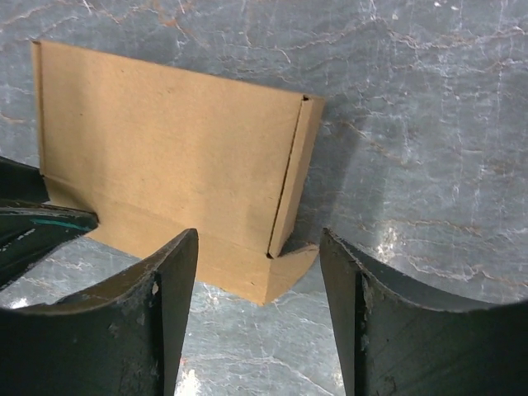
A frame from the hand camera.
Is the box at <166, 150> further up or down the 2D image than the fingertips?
up

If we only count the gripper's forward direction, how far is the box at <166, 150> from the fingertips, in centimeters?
6.3

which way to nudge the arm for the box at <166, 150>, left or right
left

